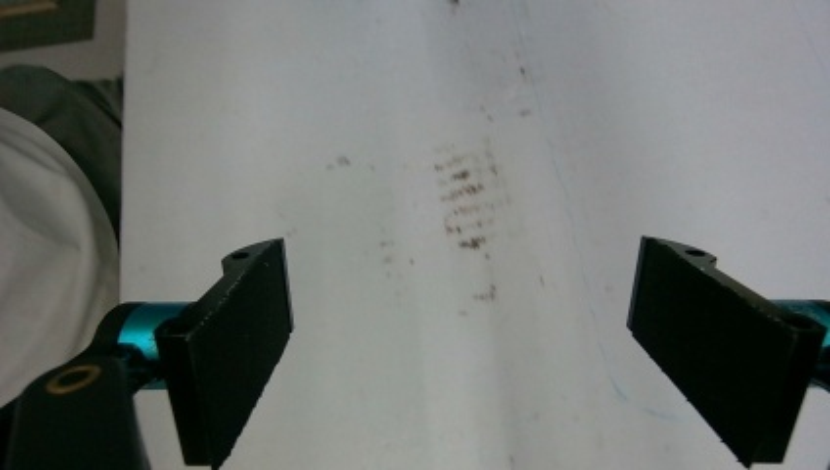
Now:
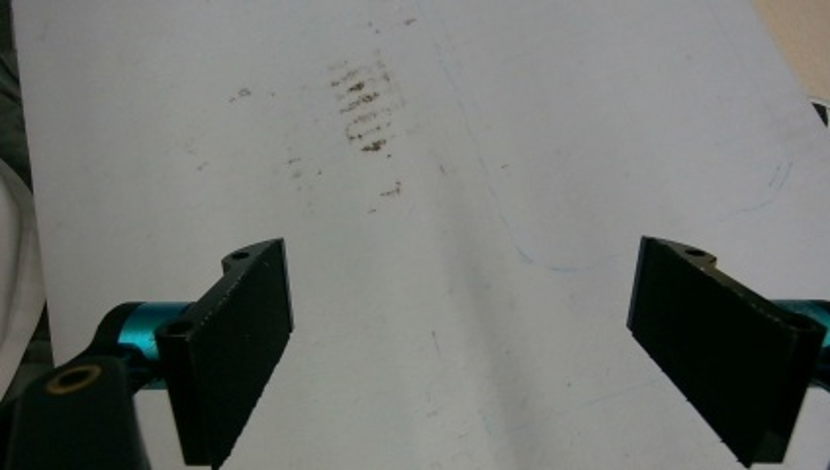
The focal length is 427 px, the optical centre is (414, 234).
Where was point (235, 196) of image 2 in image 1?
[322, 271]
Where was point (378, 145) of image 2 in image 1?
[477, 243]
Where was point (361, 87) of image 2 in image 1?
[466, 175]
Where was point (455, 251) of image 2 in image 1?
[545, 373]
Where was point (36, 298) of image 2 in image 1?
hidden
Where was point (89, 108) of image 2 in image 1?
[185, 151]
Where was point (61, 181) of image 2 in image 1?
[149, 223]
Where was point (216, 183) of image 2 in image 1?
[303, 253]
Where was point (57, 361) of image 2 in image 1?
hidden
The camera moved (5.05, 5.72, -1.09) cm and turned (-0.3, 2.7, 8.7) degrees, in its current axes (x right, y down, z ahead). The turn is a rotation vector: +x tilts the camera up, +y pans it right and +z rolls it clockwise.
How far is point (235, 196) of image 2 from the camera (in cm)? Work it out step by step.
In image 1: (322, 271)
Lens distortion: small
Corrected for the turn = (322, 271) rotated by (0.3, -2.7, -8.7) degrees = (307, 284)
Disparity in y = 284 − 196 = 88 px
Pixels from centre = 284 − 234 = 50 px
Depth = (focal length × move down − pixels from centre × move ahead) ÷ disparity = (427 × 5.72 − 50 × (-1.09)) ÷ 88 = (2442.44 − (-54.5)) ÷ 88 = 2496.94 ÷ 88 = 28.4 cm
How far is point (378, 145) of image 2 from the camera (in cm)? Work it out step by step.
In image 1: (477, 243)
Lens distortion: small
Corrected for the turn = (477, 243) rotated by (0.3, -2.7, -8.7) degrees = (457, 233)
Disparity in y = 233 − 145 = 88 px
Pixels from centre = 233 − 234 = -1 px
Depth = (focal length × move down − pixels from centre × move ahead) ÷ disparity = (427 × 5.72 − (-1) × (-1.09)) ÷ 88 = (2442.44 − 1.09) ÷ 88 = 2441.35 ÷ 88 = 27.7 cm
